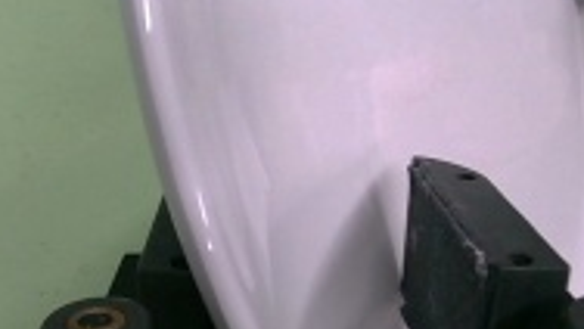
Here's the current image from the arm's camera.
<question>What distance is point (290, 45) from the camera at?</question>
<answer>0.105 metres</answer>
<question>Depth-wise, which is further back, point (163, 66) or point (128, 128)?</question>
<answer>Point (128, 128)</answer>
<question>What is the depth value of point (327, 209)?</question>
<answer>0.103 metres</answer>
